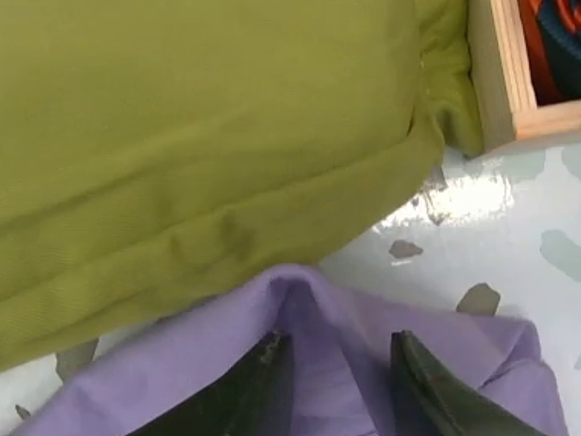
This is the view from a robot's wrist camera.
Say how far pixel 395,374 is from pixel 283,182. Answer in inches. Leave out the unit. 2.0
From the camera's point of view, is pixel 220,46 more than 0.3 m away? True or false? false
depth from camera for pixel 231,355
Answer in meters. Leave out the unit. 0.178
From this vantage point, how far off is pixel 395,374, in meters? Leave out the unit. 0.137
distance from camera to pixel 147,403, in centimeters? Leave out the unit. 19.0
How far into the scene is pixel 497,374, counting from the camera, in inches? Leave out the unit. 7.6
